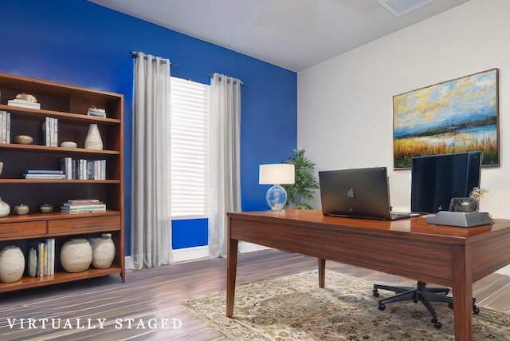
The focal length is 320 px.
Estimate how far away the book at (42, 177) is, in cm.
286.0
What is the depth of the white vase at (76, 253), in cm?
295.5
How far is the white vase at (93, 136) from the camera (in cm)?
318.4
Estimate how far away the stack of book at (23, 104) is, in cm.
276.4
